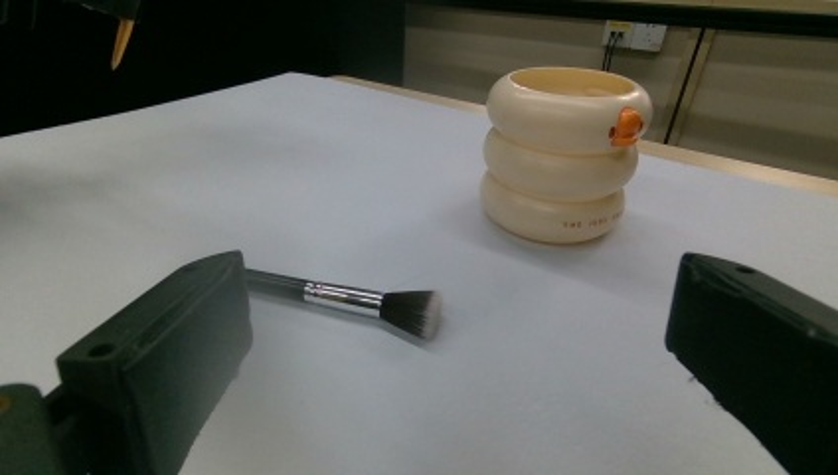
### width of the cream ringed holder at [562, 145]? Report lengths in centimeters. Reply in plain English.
Width-wise, the cream ringed holder at [562, 145] comes in at 9.7 cm.

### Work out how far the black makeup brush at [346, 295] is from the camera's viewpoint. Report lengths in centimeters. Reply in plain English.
The black makeup brush at [346, 295] has a depth from the camera of 23.4 cm.

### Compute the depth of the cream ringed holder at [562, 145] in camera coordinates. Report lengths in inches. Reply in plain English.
Along the camera's viewing axis, the cream ringed holder at [562, 145] is 9.9 in out.

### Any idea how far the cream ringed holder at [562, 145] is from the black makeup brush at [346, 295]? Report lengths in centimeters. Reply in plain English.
The distance from the cream ringed holder at [562, 145] to the black makeup brush at [346, 295] is 15.1 cm.

